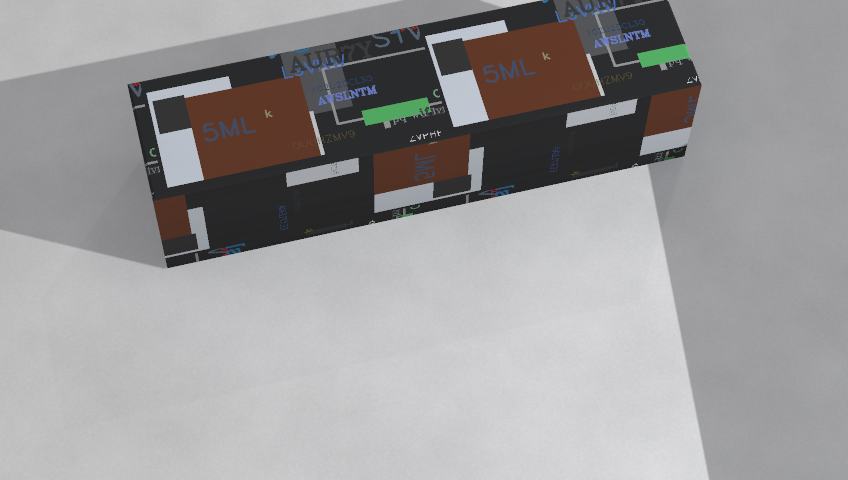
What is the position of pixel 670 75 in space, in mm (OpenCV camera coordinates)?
(77, -52, 604)

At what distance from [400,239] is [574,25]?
0.089m

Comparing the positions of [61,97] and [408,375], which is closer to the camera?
[408,375]

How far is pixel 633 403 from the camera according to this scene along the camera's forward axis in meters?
0.596

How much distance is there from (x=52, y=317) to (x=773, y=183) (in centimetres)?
23.9

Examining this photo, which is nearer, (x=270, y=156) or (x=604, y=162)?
(x=270, y=156)

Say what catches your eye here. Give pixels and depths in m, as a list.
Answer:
- box [411,122]: 0.594 m

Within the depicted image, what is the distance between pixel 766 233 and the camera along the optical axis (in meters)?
0.627

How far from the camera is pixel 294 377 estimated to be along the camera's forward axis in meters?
0.599

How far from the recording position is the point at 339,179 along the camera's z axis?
23.50 inches

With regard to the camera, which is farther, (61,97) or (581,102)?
(61,97)

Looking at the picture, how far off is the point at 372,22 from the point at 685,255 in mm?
137

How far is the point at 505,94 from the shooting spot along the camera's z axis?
1.969ft

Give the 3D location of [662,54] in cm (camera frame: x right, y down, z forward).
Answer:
(7.5, -5.9, 60.8)

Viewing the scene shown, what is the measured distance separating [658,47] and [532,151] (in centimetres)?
5.2

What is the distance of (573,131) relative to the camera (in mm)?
608

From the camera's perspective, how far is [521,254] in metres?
0.622

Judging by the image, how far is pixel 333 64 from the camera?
0.605m
